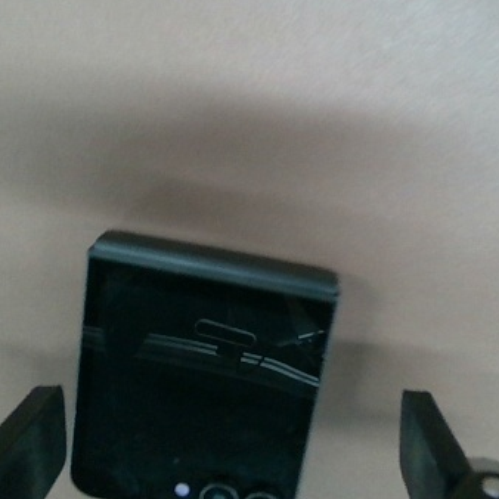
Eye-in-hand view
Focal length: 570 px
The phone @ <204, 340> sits 2.1 cm from the gripper's fingertips.
